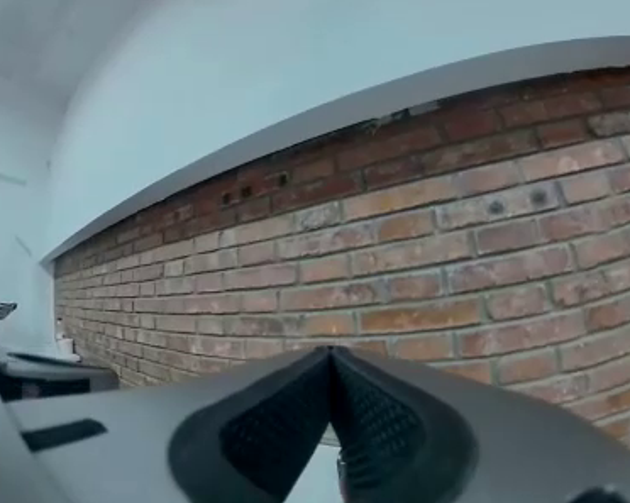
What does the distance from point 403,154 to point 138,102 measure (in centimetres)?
95.5

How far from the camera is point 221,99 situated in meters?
0.544

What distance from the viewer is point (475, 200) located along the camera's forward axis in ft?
1.391

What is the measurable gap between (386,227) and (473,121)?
28.9 cm

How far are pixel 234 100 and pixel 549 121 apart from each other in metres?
0.686

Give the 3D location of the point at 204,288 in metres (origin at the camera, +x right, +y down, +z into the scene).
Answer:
(-0.326, 0.113, 0.730)

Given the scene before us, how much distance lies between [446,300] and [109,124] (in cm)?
137.3

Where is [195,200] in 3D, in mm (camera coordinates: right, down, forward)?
(-390, -159, 785)

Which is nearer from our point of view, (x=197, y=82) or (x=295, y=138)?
(x=295, y=138)

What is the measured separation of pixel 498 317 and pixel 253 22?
35.24 inches

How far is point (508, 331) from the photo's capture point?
1.253 ft

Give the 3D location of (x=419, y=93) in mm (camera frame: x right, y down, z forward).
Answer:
(195, -293, 403)

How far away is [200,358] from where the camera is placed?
71.7 cm

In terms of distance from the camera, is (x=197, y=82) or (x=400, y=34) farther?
(x=197, y=82)

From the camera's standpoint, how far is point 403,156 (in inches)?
19.36

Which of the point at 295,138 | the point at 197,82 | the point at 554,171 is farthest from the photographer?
the point at 197,82

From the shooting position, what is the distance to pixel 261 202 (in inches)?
25.73

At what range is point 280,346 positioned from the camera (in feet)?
1.945

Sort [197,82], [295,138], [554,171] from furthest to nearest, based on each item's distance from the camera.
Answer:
[197,82] → [295,138] → [554,171]

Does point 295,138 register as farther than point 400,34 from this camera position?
Yes

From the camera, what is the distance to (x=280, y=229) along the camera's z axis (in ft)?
2.031

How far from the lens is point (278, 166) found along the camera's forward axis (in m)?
0.637

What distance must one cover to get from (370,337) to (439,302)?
0.501ft
